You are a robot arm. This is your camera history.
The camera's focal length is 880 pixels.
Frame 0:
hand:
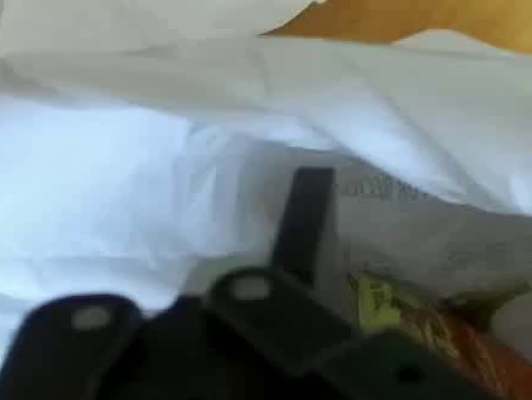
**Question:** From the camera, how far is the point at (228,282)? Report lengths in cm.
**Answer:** About 11.9cm.

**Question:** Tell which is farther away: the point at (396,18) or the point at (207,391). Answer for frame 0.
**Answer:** The point at (396,18).

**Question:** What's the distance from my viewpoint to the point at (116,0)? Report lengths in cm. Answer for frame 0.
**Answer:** About 43.9cm.

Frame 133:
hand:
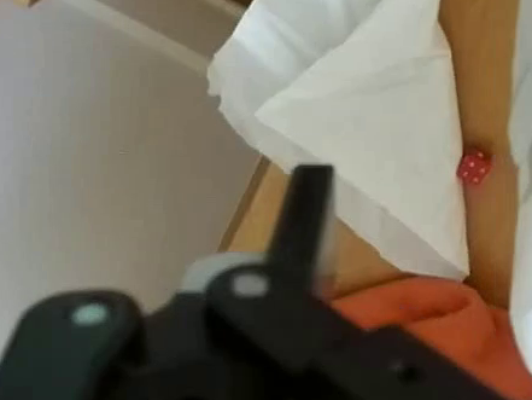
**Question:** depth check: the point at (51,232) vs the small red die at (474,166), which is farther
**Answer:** The point at (51,232).

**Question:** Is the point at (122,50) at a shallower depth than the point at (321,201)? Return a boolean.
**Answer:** False

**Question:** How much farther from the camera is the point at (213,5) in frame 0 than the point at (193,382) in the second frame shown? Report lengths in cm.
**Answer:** 31.0cm.

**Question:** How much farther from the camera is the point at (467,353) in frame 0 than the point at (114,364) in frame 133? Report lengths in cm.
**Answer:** 29.1cm.

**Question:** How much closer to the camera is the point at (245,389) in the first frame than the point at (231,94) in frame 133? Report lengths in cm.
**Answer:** 39.9cm.

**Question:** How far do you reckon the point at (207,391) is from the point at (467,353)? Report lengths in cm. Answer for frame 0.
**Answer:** About 29.9cm.

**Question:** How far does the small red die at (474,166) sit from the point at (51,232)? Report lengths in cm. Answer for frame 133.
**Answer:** About 50.5cm.

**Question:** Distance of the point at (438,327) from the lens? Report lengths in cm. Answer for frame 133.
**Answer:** About 53.4cm.

